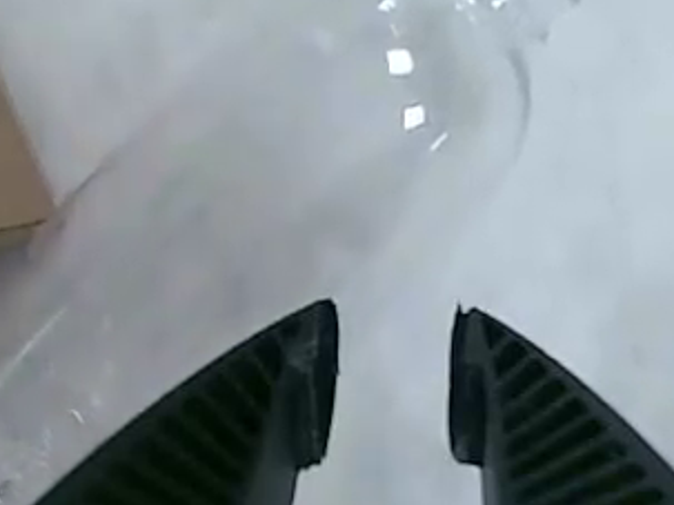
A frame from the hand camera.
range to the point at (25, 216): 18.0 cm
measured distance the point at (167, 216) to the point at (292, 203): 2.4 cm
Euclidean distance the point at (230, 274) to the point at (25, 216): 3.7 cm
